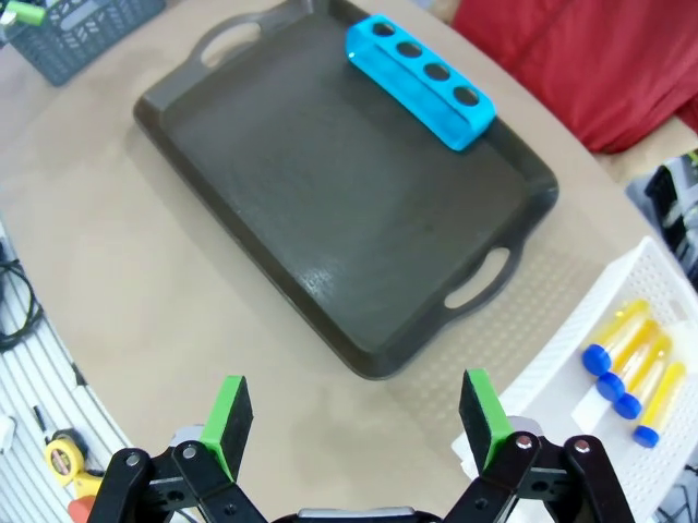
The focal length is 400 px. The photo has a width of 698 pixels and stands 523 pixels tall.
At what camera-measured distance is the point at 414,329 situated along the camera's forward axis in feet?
1.146

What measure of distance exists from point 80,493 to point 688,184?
2.060m

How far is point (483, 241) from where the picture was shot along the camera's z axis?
1.235 feet

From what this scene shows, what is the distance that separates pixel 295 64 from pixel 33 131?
1.196 ft

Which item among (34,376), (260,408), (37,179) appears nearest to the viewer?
(260,408)

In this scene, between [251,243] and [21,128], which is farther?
[21,128]

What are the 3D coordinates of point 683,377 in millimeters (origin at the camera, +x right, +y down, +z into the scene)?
(382, 124, 325)

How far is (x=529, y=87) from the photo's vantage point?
46.4 centimetres

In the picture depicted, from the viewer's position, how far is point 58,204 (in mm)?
366

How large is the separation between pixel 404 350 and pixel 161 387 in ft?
0.749

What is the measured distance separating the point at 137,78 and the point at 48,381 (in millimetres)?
443

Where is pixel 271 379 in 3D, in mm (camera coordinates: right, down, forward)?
(-71, 99, 343)

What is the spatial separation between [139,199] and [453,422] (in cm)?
38.3

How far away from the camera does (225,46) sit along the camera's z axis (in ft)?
1.361

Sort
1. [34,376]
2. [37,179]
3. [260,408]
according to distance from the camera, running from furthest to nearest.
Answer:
[34,376] → [37,179] → [260,408]

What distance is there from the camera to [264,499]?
0.318 m

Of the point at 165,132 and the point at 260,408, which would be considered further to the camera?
the point at 165,132

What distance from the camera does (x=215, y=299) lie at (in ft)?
1.165

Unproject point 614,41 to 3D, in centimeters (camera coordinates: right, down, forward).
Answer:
(31.2, -26.8, 33.5)

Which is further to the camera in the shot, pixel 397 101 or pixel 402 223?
pixel 397 101

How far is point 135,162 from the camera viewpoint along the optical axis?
1.248 ft

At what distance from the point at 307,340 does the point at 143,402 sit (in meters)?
0.173

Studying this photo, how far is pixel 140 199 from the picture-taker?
1.219 ft
